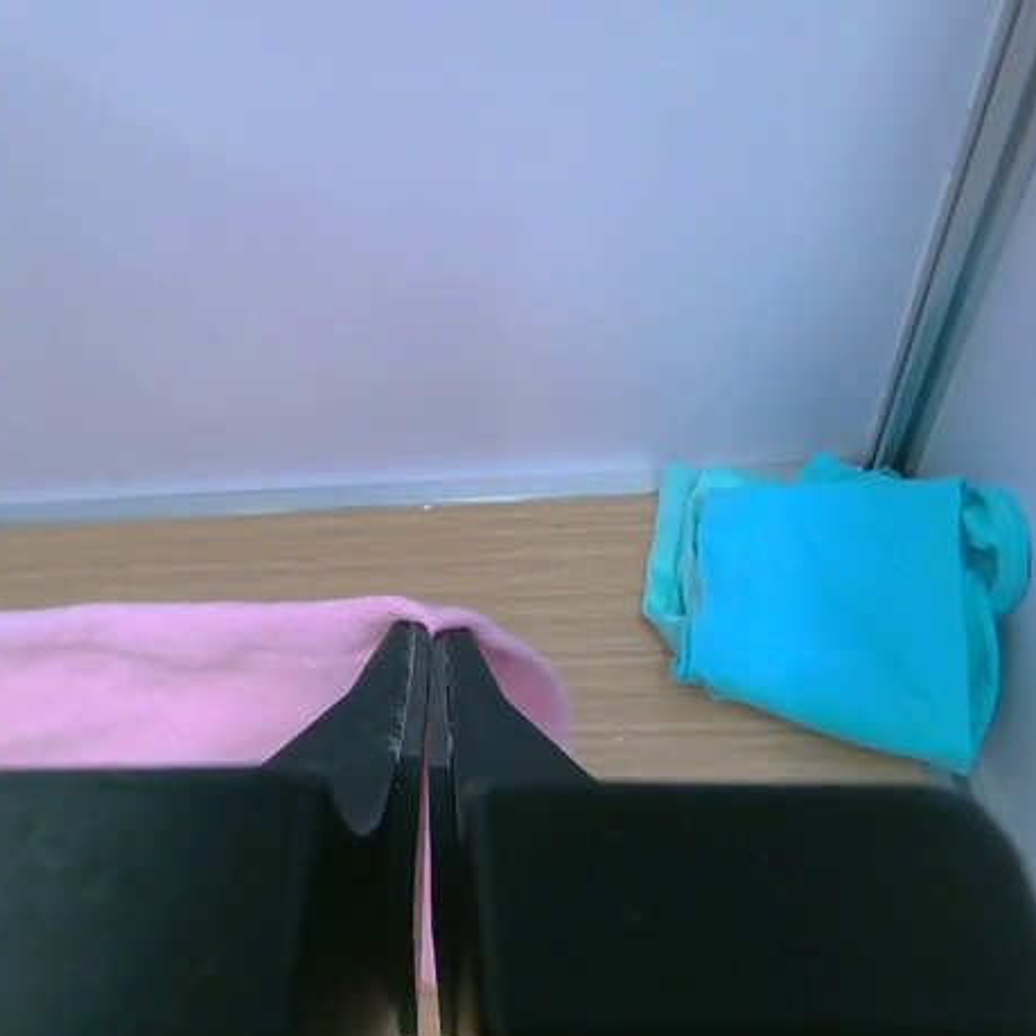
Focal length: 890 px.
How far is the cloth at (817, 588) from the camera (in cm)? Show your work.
True size ≈ 22.8 cm
Edge pixels: (653, 546), (996, 635)
Size in the image = √((996 - 653)² + (635 - 546)²) = 354 px
Depth = focal length · true size / size in the image = 890 · 22.8 / 354 = 57.3 cm
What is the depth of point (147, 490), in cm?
80.2
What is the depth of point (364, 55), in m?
0.493
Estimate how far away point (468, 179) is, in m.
0.545
